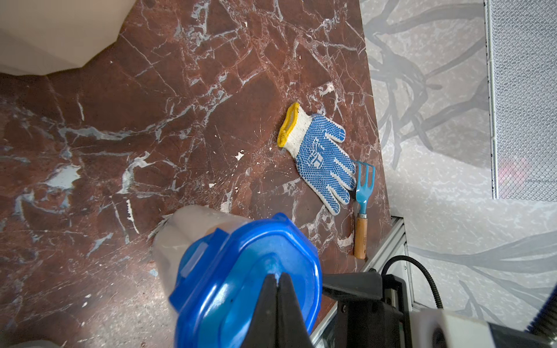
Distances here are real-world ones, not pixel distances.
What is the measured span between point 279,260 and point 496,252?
25.53 inches

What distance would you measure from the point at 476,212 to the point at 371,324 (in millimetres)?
506

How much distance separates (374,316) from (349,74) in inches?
16.36

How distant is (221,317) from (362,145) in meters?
0.45

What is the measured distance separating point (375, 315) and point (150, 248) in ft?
0.70

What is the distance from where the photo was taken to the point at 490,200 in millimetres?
446

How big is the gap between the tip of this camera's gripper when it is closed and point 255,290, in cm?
1.2

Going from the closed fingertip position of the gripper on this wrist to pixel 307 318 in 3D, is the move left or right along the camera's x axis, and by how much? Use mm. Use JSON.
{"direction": "right", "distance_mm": 18}

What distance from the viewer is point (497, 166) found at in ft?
1.11

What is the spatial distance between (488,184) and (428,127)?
172mm

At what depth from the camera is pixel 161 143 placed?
0.20m

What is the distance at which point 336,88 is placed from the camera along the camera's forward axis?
1.295 ft

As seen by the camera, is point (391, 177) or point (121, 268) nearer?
point (121, 268)

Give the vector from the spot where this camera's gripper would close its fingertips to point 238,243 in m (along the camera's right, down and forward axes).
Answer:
(-0.018, -0.019, -0.003)

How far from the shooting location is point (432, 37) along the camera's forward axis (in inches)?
17.37

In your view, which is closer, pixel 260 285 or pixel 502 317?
pixel 260 285

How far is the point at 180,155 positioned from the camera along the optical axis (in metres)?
0.21

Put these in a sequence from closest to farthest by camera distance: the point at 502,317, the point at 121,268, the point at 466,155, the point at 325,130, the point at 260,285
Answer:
the point at 260,285, the point at 121,268, the point at 325,130, the point at 466,155, the point at 502,317

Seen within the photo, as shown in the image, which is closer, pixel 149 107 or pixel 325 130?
pixel 149 107

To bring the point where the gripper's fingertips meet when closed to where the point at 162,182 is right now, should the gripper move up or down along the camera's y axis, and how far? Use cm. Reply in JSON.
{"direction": "up", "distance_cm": 4.2}

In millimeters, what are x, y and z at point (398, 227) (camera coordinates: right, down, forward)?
(363, 150, 582)

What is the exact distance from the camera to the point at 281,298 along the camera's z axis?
7.6cm

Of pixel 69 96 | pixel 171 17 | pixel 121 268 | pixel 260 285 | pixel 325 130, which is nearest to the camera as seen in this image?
pixel 260 285

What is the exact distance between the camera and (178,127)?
0.21m

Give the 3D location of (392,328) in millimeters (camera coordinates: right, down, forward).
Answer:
(93, 116, 156)

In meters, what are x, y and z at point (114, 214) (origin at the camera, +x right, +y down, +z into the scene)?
(-0.146, 0.035, 0.175)

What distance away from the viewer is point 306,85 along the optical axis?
338 millimetres
